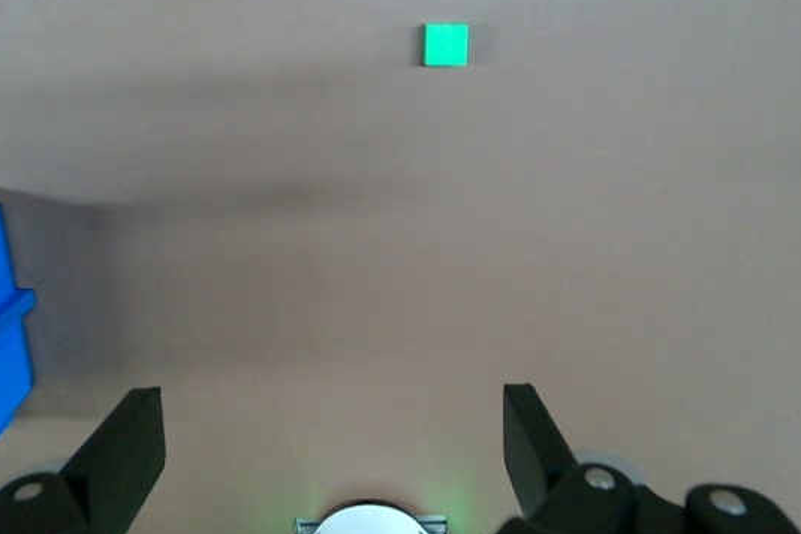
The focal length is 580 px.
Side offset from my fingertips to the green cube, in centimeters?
right 7.9 centimeters

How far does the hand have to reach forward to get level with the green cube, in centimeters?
about 35.7 centimeters

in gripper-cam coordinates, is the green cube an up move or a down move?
up

